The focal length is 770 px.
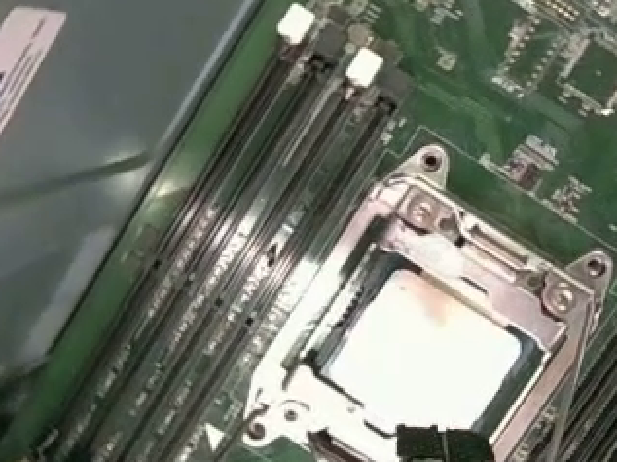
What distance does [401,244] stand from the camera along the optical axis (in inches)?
8.46

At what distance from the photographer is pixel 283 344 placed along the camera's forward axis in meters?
0.23

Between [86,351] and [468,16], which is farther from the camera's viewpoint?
[86,351]

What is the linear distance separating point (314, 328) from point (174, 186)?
0.06 meters

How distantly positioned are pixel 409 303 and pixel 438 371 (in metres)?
0.02

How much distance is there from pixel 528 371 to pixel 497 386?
10mm

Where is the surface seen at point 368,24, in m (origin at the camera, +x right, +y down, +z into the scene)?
(0.017, -0.058, 0.211)

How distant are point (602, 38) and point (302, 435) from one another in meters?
0.14

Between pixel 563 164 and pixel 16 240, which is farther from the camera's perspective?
pixel 563 164

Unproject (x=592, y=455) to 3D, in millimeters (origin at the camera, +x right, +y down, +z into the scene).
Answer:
(84, 66, 225)

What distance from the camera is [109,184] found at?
0.20 metres

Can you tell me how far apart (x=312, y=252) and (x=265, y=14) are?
68mm

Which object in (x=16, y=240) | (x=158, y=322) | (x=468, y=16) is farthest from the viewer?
(x=158, y=322)

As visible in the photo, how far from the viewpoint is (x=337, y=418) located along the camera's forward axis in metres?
0.23

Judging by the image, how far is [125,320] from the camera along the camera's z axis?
9.25 inches

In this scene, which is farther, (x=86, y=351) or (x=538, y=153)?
(x=86, y=351)

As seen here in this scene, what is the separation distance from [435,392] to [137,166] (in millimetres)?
104

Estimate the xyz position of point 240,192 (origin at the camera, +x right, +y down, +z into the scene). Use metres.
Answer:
(-0.019, -0.011, 0.221)

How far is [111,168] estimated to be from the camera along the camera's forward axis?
0.19 metres

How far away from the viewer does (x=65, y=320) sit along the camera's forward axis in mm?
239

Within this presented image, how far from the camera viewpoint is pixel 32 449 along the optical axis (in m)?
0.24

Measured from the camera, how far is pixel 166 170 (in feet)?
0.74

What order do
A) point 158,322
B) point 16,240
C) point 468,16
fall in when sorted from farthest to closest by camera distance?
point 158,322 → point 468,16 → point 16,240
